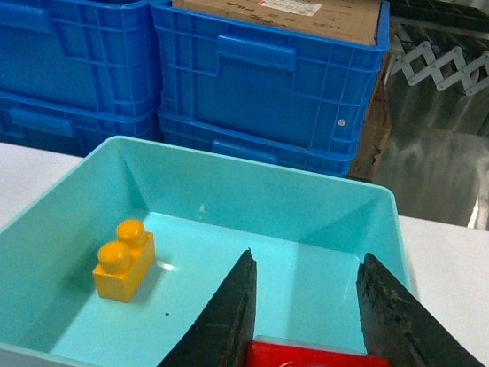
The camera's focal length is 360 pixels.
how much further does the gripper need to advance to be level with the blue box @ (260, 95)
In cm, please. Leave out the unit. 41.3
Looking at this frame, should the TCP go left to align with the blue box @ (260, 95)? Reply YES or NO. YES.
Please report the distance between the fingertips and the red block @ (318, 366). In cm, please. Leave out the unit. 3.4
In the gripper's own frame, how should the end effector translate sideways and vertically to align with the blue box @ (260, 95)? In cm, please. left 3.4, down 7.3
